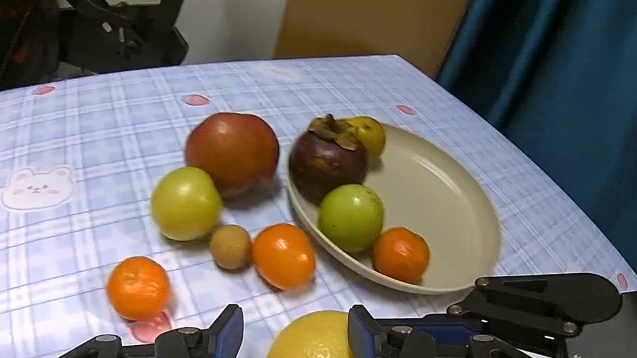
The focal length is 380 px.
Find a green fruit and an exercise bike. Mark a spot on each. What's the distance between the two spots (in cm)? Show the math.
Green fruit: at (351, 211), depth ≈ 23.7 cm
Exercise bike: at (26, 33), depth ≈ 79.7 cm
Gap in the image plane ≈ 101.1 cm
Depth gap = 79.7 - 23.7 = 56.0 cm
Distance = √(gap in the image plane² + depth gap²) = √(101.1² + 56.0²) = 115.6 cm
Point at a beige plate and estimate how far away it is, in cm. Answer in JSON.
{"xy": [429, 195], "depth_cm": 33.4}
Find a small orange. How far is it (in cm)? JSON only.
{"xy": [138, 288], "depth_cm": 18.2}
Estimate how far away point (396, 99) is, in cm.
48.8
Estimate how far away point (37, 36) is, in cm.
81.6
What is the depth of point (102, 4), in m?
0.74
